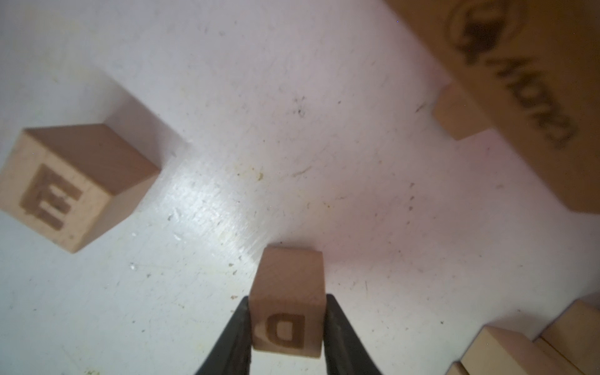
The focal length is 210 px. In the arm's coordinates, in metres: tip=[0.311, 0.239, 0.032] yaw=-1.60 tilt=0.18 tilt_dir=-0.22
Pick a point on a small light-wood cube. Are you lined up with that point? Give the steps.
Small light-wood cube: pixel (286, 301)
Going straight down, the gripper lands at: (292, 307)
Gap right in the image ≈ -0.003 m
Gap up in the image ≈ 0.013 m
Image right, in the arm's axes = (cos(yaw), sin(yaw)) = (cos(-1.60), sin(-1.60)) = (-0.029, -1.000)
Image up, in the arm's axes = (-sin(yaw), cos(yaw)) = (1.000, -0.029)
Move = gap right × image right + gap up × image up = -0.003 × (-0.029, -1.000) + 0.013 × (1.000, -0.029) = (0.013, 0.003) m
Target = tip + move = (0.311, 0.239) + (0.013, 0.003) = (0.324, 0.242) m
Distance to move = √(0.013² + 0.003²) = 0.013 m
Lined up (within 0.02 m)? 0.013 < 0.02, so yes
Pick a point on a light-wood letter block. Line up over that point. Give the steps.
Light-wood letter block: pixel (501, 353)
Going straight down, the gripper lands at: (292, 307)
Gap right in the image ≈ 0.116 m
Gap up in the image ≈ -0.040 m
Image right, in the arm's axes = (cos(yaw), sin(yaw)) = (cos(-1.60), sin(-1.60)) = (-0.029, -1.000)
Image up, in the arm's axes = (-sin(yaw), cos(yaw)) = (1.000, -0.029)
Move = gap right × image right + gap up × image up = 0.116 × (-0.029, -1.000) + (-0.040) × (1.000, -0.029) = (-0.043, -0.115) m
Target = tip + move = (0.311, 0.239) + (-0.043, -0.115) = (0.268, 0.124) m
Distance to move = √((-0.043)² + (-0.115)²) = 0.123 m
Already lined up (within 0.02 m)? 0.123 ≥ 0.02, so no
